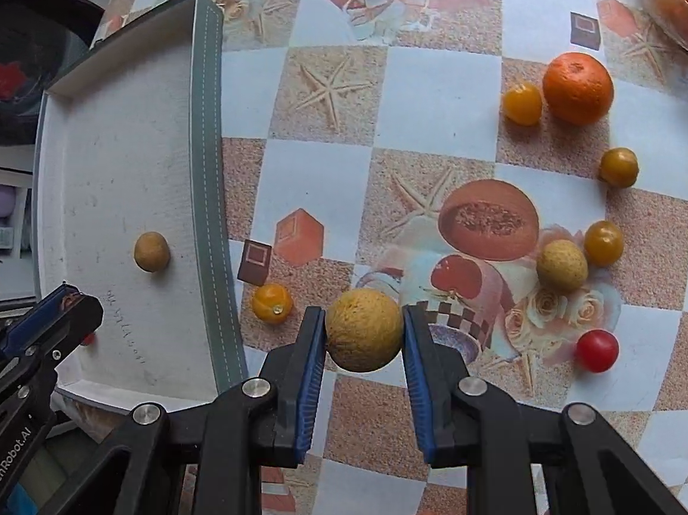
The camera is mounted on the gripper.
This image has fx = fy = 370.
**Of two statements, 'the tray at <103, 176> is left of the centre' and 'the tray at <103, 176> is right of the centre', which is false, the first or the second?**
The second

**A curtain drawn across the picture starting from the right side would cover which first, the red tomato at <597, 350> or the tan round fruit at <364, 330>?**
The red tomato

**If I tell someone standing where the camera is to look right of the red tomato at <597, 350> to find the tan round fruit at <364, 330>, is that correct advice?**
No

